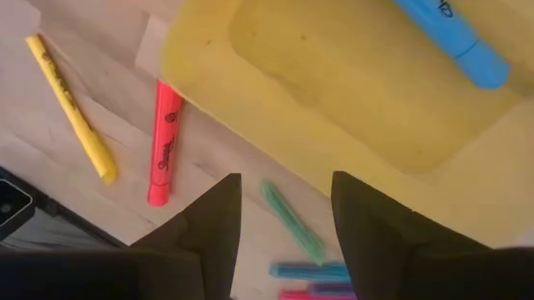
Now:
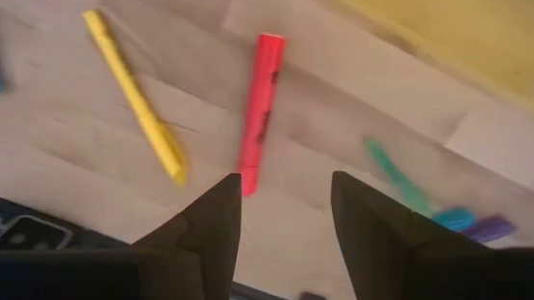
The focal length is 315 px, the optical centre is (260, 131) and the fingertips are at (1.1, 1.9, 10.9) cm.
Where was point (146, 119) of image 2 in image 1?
[79, 128]
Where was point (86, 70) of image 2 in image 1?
[36, 80]
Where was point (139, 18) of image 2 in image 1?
[70, 46]
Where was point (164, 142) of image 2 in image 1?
[94, 149]
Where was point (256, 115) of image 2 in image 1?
[158, 146]
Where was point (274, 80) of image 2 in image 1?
[174, 119]
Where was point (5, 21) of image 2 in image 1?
out of view
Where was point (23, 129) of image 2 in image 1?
out of view
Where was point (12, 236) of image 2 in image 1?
out of view
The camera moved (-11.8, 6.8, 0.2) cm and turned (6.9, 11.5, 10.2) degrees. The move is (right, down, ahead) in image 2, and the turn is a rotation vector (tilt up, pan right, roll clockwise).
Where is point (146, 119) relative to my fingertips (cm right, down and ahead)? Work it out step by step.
In image 1: (79, 128)
Lens distortion: small
Corrected for the turn = (79, 128) rotated by (-6.9, -11.5, -10.2) degrees = (-14, 213)
Shift in x = -14 - 146 = -160 px
Pixels from centre = -14 - 260 = -274 px
Depth = (focal length · move right - pixels from centre · move ahead) / shift = (315 · (-11.8) - (-274) · 0.2) / (-160) = (-3717 - (-54.8)) / (-160) = -3662.2 / (-160) = 22.9 cm
Right of the camera = (x - centre x) · depth / focal length = (146 - 260) · 22.9 / 315 = -8.3 cm
Down from the camera = (y - centre y) · depth / focal length = (119 - 131) · 22.9 / 315 = -0.9 cm
From the fingertips = (right, down, depth) - fingertips = (-8.3, -0.9, 22.9) - (1.1, 1.9, 10.9) = (-9.4, -2.8, 12.0) cm
Between the fingers? no
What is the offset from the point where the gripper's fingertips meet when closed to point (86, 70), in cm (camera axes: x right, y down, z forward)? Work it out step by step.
In image 1: (36, 80)
Lens distortion: small
Corrected for the turn = (36, 80) rotated by (-6.9, -11.5, -10.2) degrees = (-78, 166)
Shift in x = -78 - 86 = -164 px
Pixels from centre = -78 - 260 = -338 px
Depth = (focal length · move right - pixels from centre · move ahead) / shift = (315 · (-11.8) - (-338) · 0.2) / (-164) = (-3717 - (-67.6)) / (-164) = -3649.4 / (-164) = 22.3 cm
Right of the camera = (x - centre x) · depth / focal length = (86 - 260) · 22.3 / 315 = -12.3 cm
Down from the camera = (y - centre y) · depth / focal length = (70 - 131) · 22.3 / 315 = -4.3 cm
From the fingertips = (right, down, depth) - fingertips = (-12.3, -4.3, 22.3) - (1.1, 1.9, 10.9) = (-13.4, -6.2, 11.4) cm
Between the fingers? no
